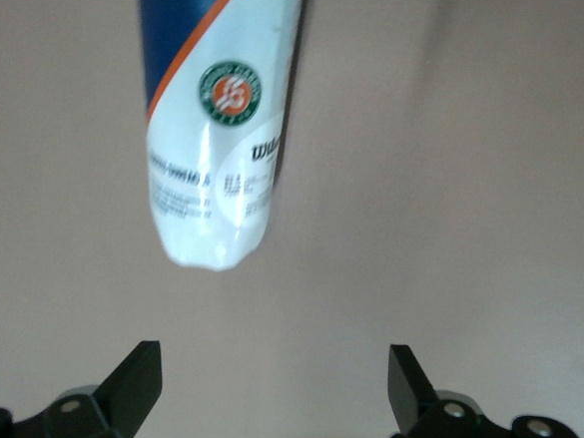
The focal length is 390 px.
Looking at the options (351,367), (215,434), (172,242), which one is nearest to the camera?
(172,242)

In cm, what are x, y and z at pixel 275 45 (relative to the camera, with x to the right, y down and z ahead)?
(-0.7, -7.6, 16.8)

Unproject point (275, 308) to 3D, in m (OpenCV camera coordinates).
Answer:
(-0.016, 0.086, 0.371)

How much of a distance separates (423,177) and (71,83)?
9.59 inches

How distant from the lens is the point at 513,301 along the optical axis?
1.149ft

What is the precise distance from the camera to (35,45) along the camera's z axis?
0.234 meters

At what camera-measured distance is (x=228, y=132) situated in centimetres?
18.3

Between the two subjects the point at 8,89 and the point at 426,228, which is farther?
the point at 426,228

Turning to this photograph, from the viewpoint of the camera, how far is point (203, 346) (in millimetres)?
413

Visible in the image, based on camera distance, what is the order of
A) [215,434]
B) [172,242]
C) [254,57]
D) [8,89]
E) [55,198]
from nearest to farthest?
[254,57] → [172,242] → [8,89] → [55,198] → [215,434]

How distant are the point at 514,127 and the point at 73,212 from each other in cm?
33.1

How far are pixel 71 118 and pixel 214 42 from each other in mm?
156

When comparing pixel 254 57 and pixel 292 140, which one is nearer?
pixel 254 57

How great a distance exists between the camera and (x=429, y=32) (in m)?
0.219

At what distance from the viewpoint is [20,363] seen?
1.475 feet

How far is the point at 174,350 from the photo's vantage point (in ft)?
1.381

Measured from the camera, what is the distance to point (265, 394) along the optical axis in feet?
1.539

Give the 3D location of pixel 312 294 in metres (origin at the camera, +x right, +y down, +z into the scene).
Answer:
(0.019, 0.070, 0.356)

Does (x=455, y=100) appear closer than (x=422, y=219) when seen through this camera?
Yes

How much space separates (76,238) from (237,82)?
236mm

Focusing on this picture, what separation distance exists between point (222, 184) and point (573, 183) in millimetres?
249

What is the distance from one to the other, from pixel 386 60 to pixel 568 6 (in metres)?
0.099

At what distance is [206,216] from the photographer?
212 millimetres
